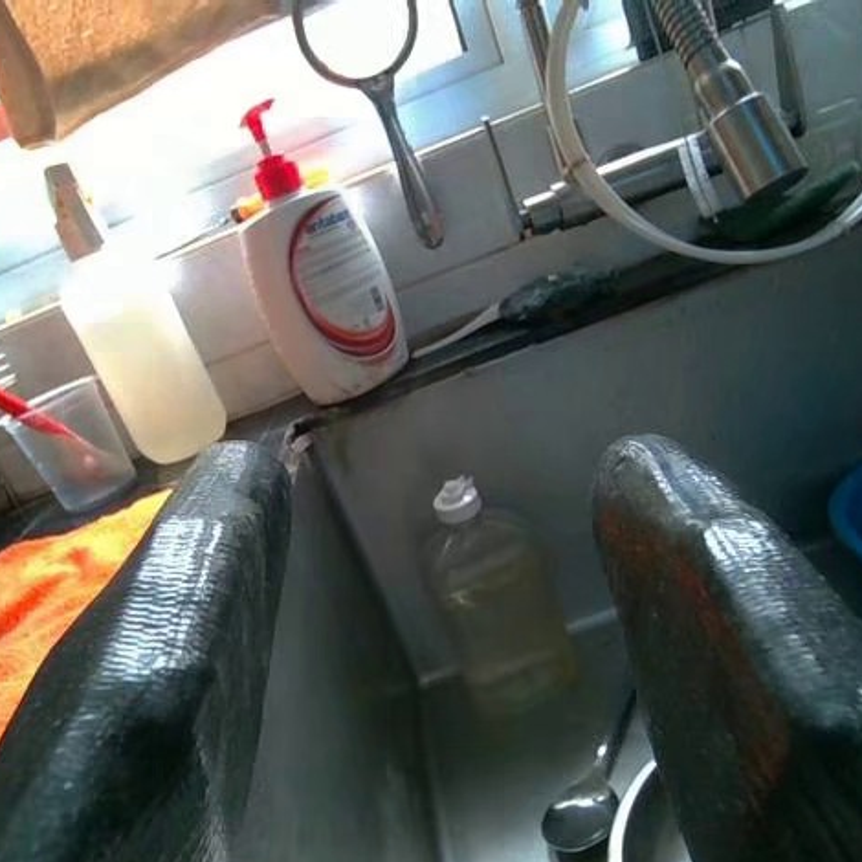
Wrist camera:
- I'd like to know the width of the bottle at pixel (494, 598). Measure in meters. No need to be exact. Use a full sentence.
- The true width of the bottle at pixel (494, 598) is 0.07 meters.
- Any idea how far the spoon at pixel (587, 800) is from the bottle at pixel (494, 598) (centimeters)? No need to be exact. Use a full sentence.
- The spoon at pixel (587, 800) and the bottle at pixel (494, 598) are 13 centimeters apart.
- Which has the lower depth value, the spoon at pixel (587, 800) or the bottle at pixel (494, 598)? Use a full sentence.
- Of the two, the spoon at pixel (587, 800) and the bottle at pixel (494, 598), the one nearest the camera is the spoon.
